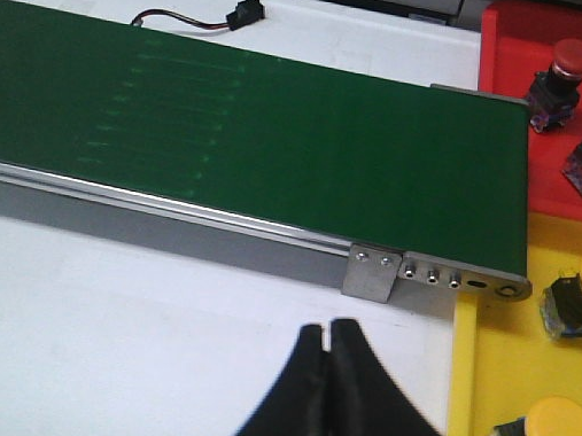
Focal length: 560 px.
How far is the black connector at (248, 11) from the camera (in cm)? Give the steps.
Physical size ~ 3.9 cm
Edge pixels: (227, 22), (261, 5)
Size in pixels = sqrt((261 - 227)**2 + (22 - 5)**2) = 38 px
Distance = focal length * physical size / size in pixels = 560 * 3.9 / 38 = 57.5 cm
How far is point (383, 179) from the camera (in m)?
0.380
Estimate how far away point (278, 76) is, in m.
0.426
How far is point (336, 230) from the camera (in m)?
0.355
